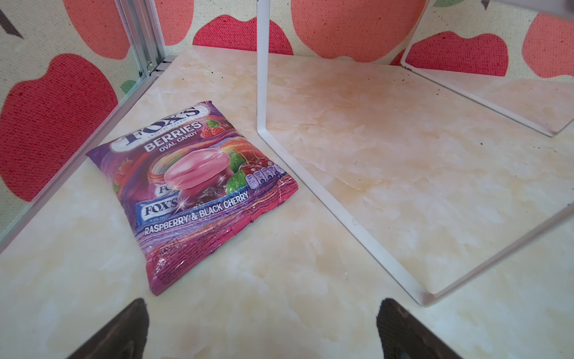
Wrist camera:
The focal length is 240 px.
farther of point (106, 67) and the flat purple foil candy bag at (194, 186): Point (106, 67)
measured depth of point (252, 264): 6.9in
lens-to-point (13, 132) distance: 8.2in
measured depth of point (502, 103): 13.8in
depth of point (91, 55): 11.5in
